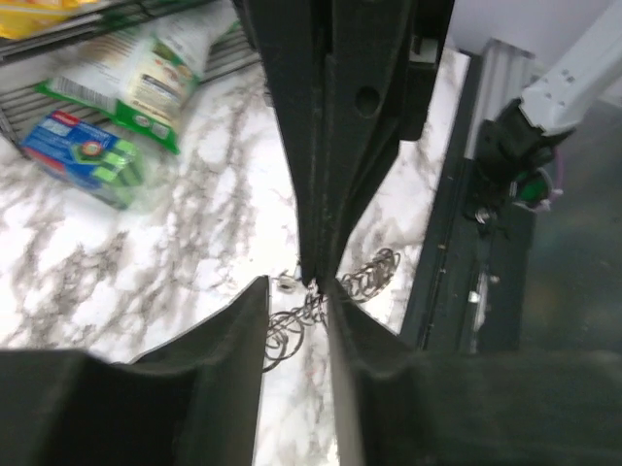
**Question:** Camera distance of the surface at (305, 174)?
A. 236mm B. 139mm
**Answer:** B

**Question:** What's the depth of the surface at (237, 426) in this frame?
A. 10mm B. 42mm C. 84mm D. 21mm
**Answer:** C

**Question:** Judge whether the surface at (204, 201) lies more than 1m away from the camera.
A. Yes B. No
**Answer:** B

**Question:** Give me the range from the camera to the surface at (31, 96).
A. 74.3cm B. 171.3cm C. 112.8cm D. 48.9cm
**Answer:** D

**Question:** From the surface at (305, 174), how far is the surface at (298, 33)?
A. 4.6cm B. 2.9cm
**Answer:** A

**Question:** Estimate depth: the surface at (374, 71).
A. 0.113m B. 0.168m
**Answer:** A

